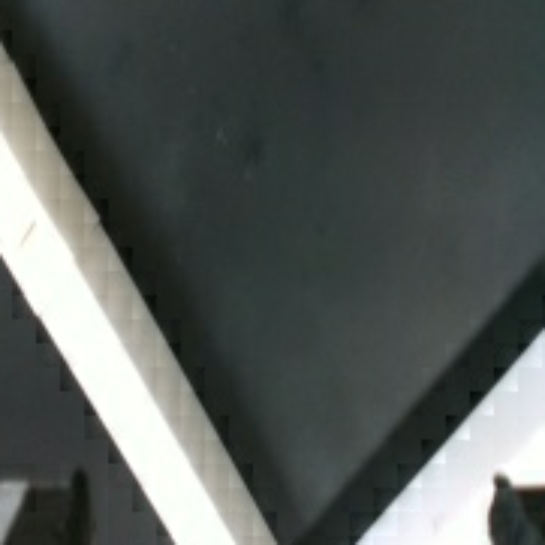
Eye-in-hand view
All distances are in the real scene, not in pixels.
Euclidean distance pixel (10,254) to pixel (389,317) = 16.0 cm
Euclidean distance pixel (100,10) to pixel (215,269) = 7.7 cm
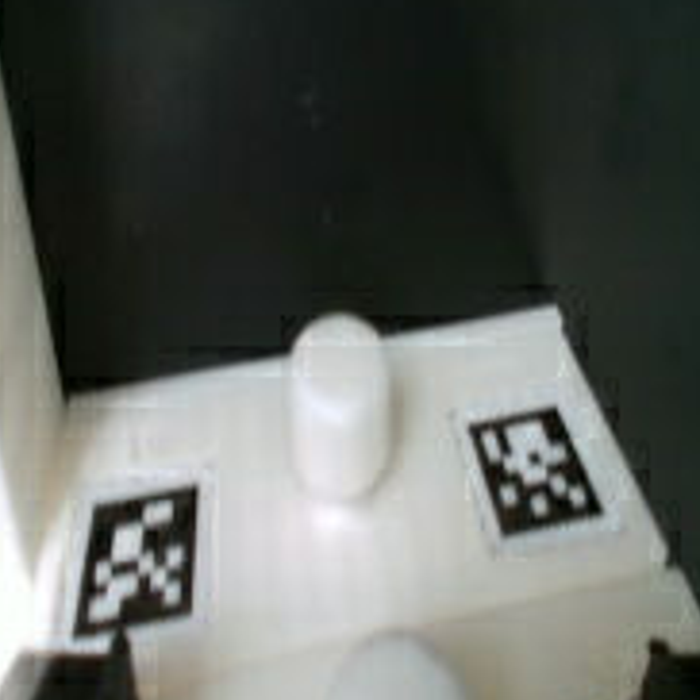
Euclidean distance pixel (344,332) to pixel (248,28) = 3.8 cm
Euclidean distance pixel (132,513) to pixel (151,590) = 1.3 cm
